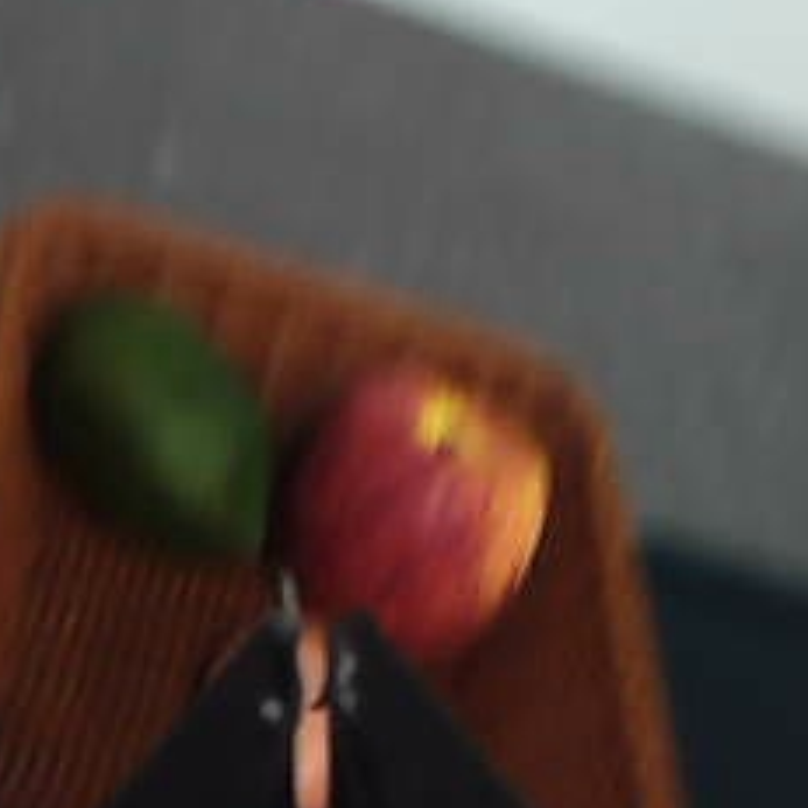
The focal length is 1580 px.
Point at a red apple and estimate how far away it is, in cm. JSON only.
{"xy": [417, 487], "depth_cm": 41.4}
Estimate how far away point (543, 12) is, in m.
0.79
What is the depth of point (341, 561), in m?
0.42
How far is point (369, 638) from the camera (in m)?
0.12
